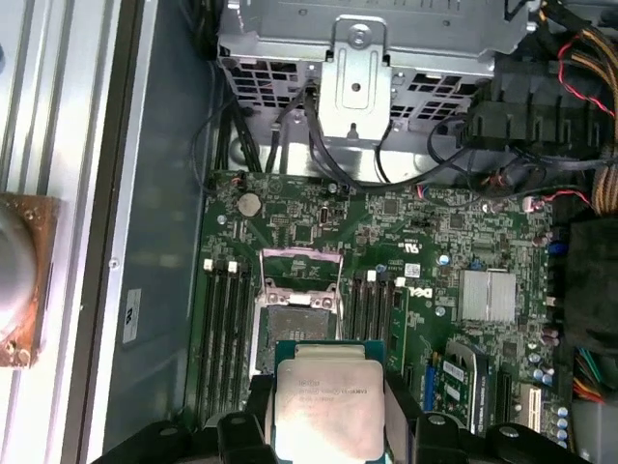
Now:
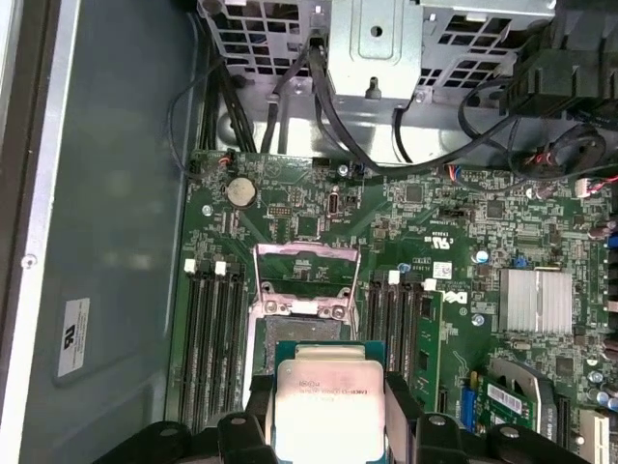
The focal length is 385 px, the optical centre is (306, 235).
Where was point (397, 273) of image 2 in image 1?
[374, 272]
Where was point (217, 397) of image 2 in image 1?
[228, 371]
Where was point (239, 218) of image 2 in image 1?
[248, 226]
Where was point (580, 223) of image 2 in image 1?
[526, 233]
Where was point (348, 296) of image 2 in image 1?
[334, 290]
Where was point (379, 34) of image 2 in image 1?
[358, 89]
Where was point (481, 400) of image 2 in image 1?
[439, 374]
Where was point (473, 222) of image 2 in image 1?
[438, 231]
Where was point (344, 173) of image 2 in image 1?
[333, 190]
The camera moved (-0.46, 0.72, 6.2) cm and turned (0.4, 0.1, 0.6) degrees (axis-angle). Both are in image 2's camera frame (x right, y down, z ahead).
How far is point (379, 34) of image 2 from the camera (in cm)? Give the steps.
In image 1: (358, 89)
Lens distortion: small
Without the rotation = (358, 89) rotated by (-0.4, -0.1, -0.6) degrees = (356, 92)
Parallax in y = 92 - 34 = 58 px
Pixels from centre = 92 - 235 = -143 px
Depth = (focal length · move down - pixels from centre · move ahead) / parallax = (385 · 0.72 - (-143) · 6.2) / 58 = (277.2 - (-886.6)) / 58 = 1163.8 / 58 = 20.1 cm
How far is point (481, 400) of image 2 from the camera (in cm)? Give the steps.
In image 1: (439, 374)
Lens distortion: small
Without the rotation = (439, 374) rotated by (-0.4, -0.1, -0.6) degrees = (440, 376)
Parallax in x = 440 - 481 = -41 px
Pixels from centre = 440 - 306 = 134 px
Depth = (focal length · move right - pixels from centre · move ahead) / parallax = (385 · (-0.46) - 134 · 6.2) / (-41) = (-177.1 - 830.8) / (-41) = -1007.9 / (-41) = 24.6 cm
